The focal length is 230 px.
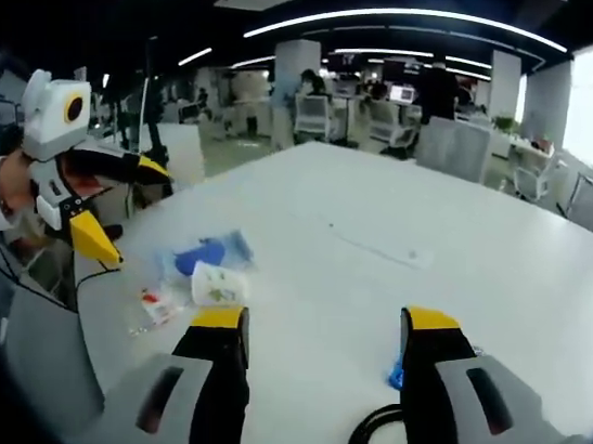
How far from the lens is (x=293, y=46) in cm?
422.9

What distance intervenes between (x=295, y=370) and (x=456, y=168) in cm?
147.4

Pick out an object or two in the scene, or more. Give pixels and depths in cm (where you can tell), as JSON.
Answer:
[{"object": "blue packet", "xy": [396, 374], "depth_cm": 23.0}, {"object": "cable", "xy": [376, 441]}]

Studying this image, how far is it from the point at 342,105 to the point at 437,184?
10.328ft

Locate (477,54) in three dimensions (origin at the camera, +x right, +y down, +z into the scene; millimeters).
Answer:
(4017, -3767, 2862)

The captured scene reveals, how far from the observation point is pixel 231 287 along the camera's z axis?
1.070 feet

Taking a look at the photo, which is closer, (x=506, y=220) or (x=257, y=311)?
(x=257, y=311)

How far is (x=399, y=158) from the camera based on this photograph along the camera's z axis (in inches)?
104.07

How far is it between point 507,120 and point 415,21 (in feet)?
9.878

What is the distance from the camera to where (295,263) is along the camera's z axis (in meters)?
0.435

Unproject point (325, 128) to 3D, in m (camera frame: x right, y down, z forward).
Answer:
(0.371, -1.231, 2.821)

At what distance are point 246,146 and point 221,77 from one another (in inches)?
98.55

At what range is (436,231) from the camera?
0.486 meters

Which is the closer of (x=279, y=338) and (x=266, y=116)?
(x=279, y=338)

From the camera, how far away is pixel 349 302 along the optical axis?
0.353 meters

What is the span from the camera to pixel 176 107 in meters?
4.100

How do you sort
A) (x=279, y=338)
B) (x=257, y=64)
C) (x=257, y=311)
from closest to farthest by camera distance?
(x=279, y=338) → (x=257, y=311) → (x=257, y=64)

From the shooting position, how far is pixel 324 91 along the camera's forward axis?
2857 mm
